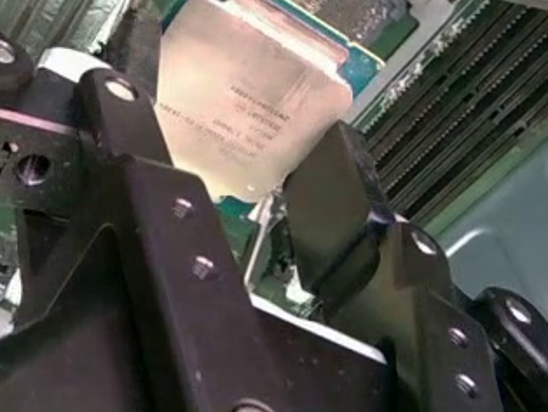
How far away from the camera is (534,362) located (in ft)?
0.369

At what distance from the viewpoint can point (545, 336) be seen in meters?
0.120

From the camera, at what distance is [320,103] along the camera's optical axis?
0.150 metres

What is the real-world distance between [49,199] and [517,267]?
0.148 metres

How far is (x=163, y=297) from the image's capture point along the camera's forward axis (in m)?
0.071

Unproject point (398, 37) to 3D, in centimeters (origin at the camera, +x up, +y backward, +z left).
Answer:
(4.6, -19.1, -3.3)

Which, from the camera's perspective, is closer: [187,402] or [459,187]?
[187,402]

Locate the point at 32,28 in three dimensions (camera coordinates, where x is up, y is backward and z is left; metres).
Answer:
(0.048, -0.178, 0.065)

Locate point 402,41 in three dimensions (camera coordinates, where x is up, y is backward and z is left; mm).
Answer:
(45, -191, -34)

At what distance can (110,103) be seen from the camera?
0.102 meters

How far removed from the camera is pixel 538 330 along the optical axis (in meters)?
0.121

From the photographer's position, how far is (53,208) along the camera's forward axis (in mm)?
105

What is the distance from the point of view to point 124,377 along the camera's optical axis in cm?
6.9

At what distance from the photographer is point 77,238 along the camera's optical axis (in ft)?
0.309

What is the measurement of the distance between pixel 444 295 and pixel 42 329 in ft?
0.223

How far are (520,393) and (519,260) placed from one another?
0.103 metres

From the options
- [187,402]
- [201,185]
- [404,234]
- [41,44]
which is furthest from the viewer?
[41,44]

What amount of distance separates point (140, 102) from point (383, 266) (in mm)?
49

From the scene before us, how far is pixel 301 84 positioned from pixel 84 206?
0.066 meters

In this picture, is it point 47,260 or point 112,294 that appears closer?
point 112,294

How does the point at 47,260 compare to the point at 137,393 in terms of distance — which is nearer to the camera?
the point at 137,393

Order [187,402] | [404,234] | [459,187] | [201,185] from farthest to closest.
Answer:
1. [459,187]
2. [404,234]
3. [201,185]
4. [187,402]
